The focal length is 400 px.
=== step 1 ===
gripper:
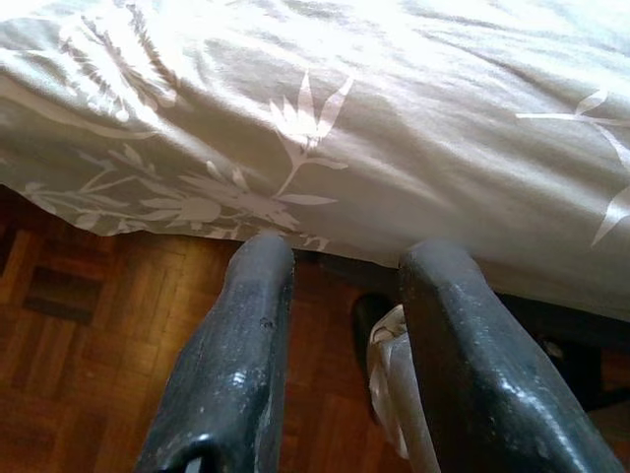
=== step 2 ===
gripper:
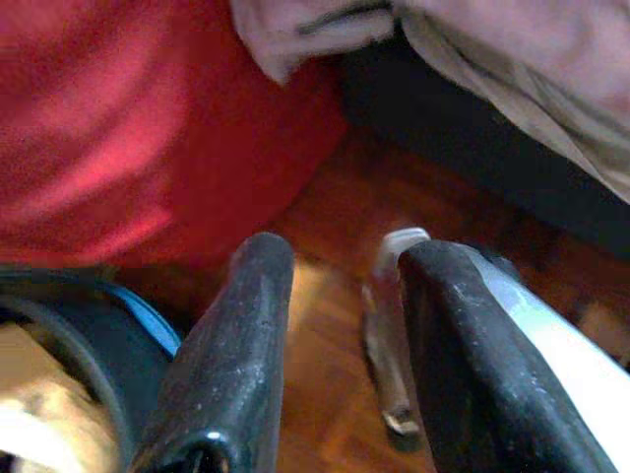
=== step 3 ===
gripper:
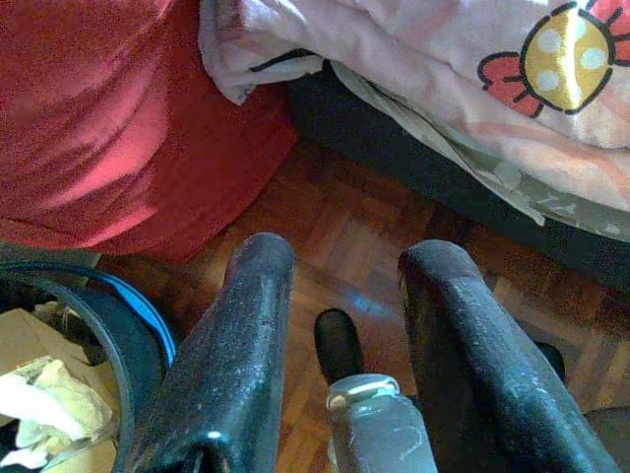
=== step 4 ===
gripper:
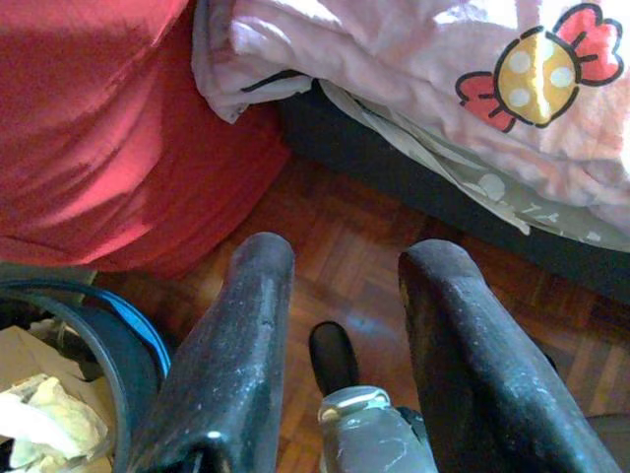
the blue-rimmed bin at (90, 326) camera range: 42.9 centimetres.
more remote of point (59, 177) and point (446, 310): Point (59, 177).
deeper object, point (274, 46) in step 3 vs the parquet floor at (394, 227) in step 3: The parquet floor at (394, 227) in step 3.
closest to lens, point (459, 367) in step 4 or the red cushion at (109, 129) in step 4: Point (459, 367) in step 4.
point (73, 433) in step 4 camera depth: 50.0 centimetres.
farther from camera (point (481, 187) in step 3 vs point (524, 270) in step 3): Point (524, 270) in step 3.
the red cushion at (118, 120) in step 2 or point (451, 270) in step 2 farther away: The red cushion at (118, 120) in step 2.
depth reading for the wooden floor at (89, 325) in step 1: 71.6 centimetres.
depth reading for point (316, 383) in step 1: 67.9 centimetres.
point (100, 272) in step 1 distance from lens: 72.2 centimetres.
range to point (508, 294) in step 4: 70.6 centimetres.
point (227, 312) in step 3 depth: 6.7 centimetres.
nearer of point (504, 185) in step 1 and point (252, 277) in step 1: Point (252, 277) in step 1.
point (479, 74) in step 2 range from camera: 29.5 centimetres.
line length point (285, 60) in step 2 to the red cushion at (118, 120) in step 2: 14.0 centimetres.
